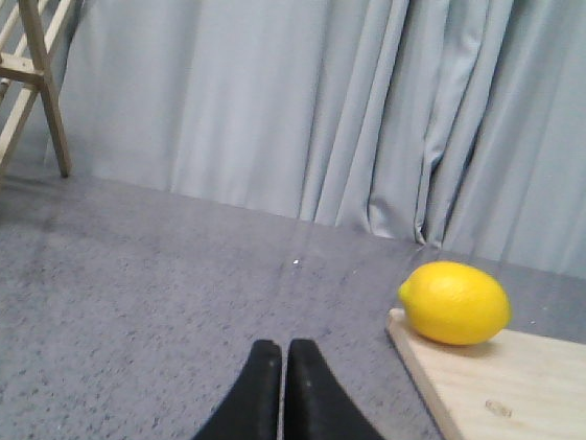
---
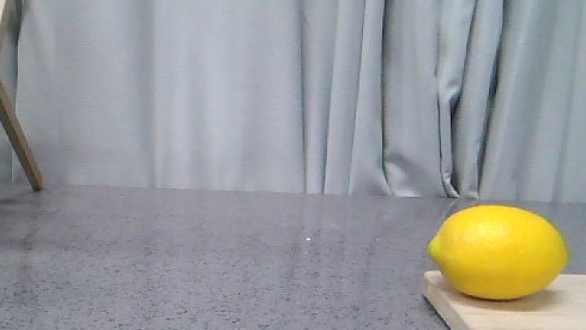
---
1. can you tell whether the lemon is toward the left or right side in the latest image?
Right
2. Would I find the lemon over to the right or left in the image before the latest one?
Right
